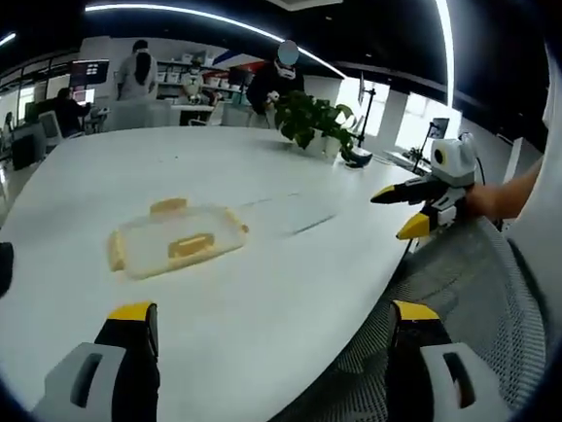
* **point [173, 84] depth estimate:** 171.3 in
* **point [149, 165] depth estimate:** 18.2 in
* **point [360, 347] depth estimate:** 6.8 in
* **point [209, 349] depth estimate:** 5.8 in
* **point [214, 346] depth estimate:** 5.9 in
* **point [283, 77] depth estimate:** 62.7 in
